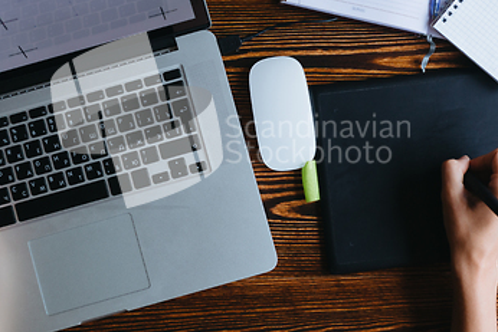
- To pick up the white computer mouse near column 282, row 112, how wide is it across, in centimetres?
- 5.7 centimetres.
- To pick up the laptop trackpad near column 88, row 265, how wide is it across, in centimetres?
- 10.2 centimetres.
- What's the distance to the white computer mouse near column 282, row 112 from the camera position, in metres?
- 0.527 metres.
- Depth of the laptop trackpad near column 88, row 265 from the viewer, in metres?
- 0.507 metres.
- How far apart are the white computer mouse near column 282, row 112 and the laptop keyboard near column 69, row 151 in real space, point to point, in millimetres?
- 211 millimetres.
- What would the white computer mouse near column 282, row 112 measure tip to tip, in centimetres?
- 11.3 centimetres.
